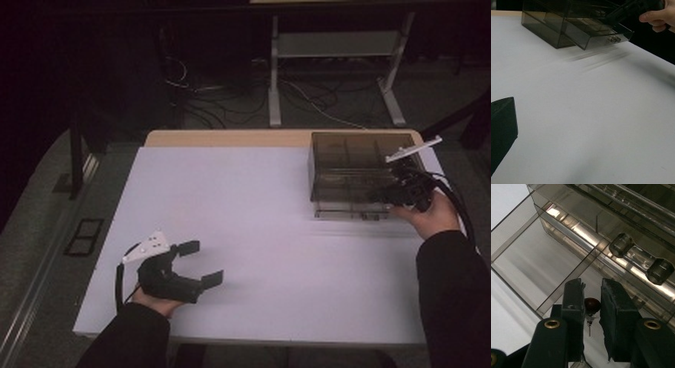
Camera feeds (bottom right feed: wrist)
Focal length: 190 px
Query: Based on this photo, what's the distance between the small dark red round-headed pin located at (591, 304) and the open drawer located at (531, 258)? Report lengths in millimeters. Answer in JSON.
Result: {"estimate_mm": 139}
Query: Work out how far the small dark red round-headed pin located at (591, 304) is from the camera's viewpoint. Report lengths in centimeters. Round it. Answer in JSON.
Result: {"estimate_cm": 9}
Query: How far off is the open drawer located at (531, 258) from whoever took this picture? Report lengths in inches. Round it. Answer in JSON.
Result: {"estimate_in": 8}
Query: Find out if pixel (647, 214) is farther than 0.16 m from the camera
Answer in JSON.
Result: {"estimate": false}
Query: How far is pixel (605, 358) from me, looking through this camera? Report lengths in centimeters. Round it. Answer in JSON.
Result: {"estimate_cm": 16}
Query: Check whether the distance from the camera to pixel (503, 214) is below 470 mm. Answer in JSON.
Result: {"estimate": true}
